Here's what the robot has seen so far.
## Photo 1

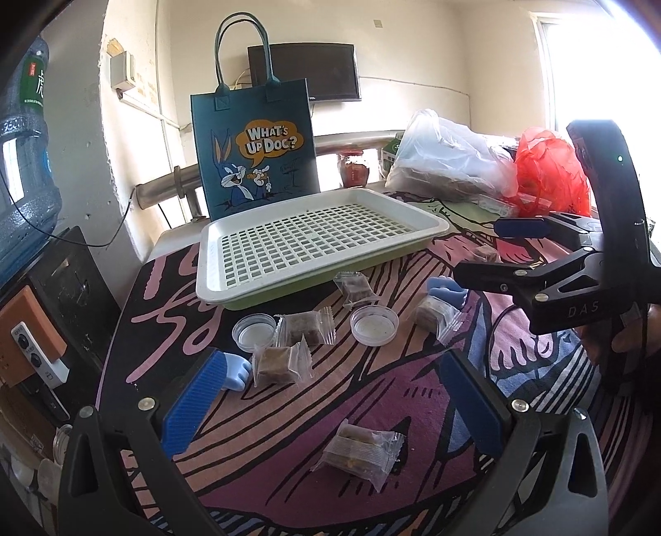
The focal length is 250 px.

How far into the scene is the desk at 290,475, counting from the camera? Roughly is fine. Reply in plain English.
It's 0.12 metres away.
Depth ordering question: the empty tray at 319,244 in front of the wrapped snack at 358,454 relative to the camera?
no
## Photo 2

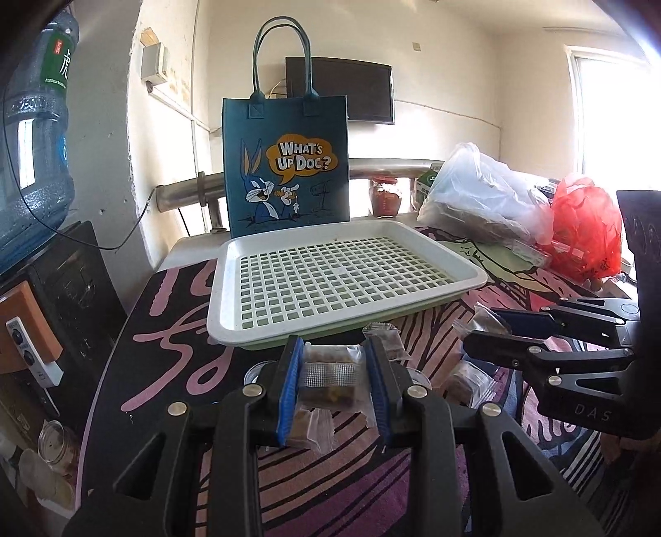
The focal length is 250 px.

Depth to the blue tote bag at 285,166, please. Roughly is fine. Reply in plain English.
0.47 metres, roughly.
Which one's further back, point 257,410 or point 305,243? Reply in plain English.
point 305,243
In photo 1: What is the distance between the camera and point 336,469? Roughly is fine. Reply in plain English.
Looks like 0.12 metres.
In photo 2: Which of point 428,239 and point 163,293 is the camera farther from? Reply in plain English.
Point 428,239 is farther.
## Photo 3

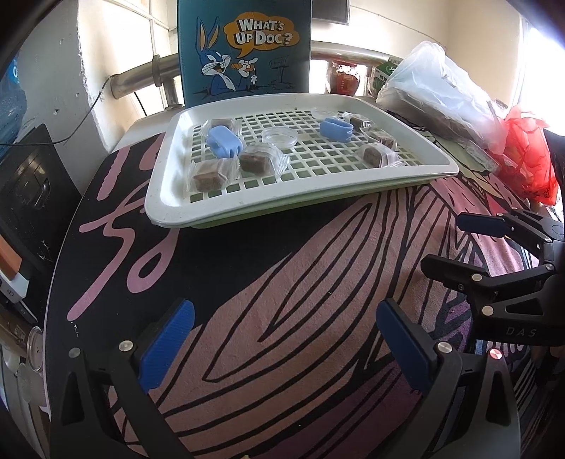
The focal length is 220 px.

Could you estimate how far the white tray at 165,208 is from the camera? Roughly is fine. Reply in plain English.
I'd say 0.12 metres.
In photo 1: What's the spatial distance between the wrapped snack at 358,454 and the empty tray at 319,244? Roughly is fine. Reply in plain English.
Best guess: 0.27 metres.
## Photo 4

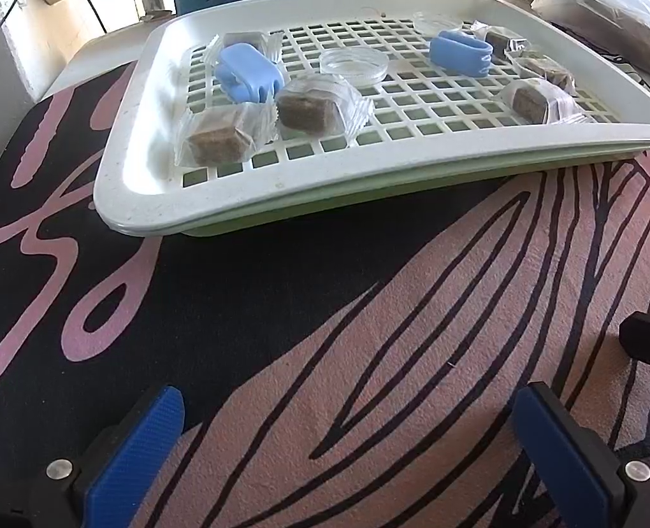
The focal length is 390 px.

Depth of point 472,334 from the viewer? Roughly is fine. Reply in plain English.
Somewhere near 0.12 metres.
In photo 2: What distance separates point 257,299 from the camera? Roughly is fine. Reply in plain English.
I'd say 0.28 metres.
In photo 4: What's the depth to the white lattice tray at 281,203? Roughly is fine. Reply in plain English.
0.12 metres.
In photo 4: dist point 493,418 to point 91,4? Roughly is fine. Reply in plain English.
0.71 metres
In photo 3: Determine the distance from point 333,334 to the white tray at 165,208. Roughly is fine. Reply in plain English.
I get 0.13 metres.
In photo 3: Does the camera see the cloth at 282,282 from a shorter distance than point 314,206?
yes
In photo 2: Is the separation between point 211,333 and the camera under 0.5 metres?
yes
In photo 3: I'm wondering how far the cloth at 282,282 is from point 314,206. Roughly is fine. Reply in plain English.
About 0.07 metres apart.
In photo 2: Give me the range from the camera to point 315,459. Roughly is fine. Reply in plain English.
About 0.14 metres.
